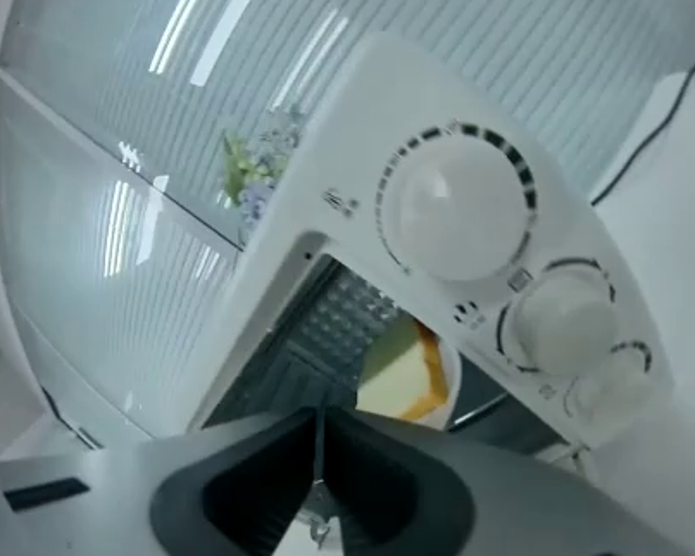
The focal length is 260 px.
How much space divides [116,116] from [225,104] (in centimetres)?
23.0

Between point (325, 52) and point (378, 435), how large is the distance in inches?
13.87

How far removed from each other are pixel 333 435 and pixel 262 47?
0.386 m

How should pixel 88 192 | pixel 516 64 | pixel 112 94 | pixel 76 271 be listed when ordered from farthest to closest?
pixel 76 271
pixel 88 192
pixel 112 94
pixel 516 64

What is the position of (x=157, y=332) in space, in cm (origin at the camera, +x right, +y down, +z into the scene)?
(-41.6, 12.3, 48.1)

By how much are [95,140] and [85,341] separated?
2.075 ft

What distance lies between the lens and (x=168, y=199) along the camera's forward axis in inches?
13.77

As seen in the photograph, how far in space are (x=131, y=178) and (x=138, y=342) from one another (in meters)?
0.400

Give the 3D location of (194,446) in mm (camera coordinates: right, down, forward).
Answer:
(-42, 48, 58)

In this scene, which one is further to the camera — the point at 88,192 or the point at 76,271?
the point at 76,271

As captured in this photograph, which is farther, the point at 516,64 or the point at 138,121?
the point at 138,121

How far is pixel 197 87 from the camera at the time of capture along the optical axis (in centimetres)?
27.1

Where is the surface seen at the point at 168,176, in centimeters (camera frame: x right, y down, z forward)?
(-27.6, -15.9, 33.3)

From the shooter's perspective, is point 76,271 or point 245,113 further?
point 76,271

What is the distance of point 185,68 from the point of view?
0.259 meters

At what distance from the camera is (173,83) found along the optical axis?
10.62 inches

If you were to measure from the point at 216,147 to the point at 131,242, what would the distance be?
0.269 meters

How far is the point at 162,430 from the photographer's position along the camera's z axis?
0.686 metres

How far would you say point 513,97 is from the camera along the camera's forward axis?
23.4 cm

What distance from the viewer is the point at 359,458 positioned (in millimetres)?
75

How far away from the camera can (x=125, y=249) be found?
403 millimetres

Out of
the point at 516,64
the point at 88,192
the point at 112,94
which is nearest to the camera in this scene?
the point at 516,64

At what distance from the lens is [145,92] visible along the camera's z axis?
276 mm
